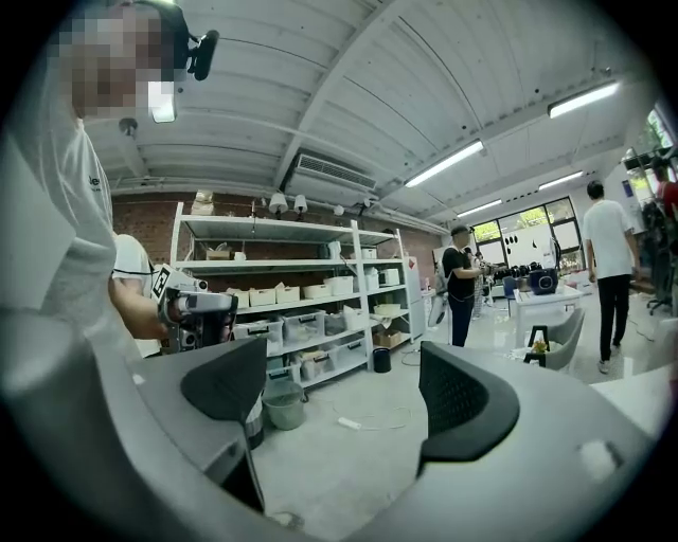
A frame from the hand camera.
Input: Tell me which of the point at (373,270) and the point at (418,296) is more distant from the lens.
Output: the point at (418,296)
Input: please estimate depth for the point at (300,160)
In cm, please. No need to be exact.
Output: 168 cm
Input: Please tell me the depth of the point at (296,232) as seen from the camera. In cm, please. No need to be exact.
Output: 190 cm
